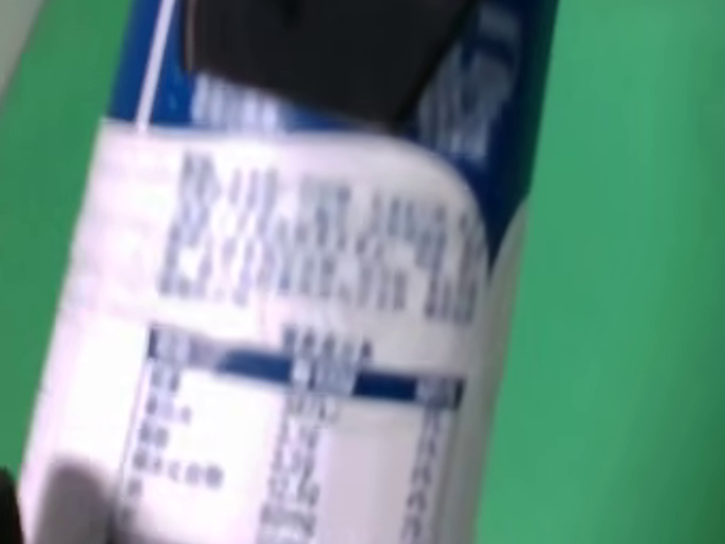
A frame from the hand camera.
**Please tell me the depth of point (60, 451) as seen from the camera.
A: 2.3 inches
B: 10.0 inches
C: 21.1 inches
D: 4.8 inches**
D

**Which is at a greater distance from the camera, point (35, 24) or point (666, 391)?
A: point (35, 24)
B: point (666, 391)**
A

**Estimate depth: point (295, 442).
A: 1.5 inches
B: 4.5 inches
C: 2.6 inches
D: 7.9 inches**
B

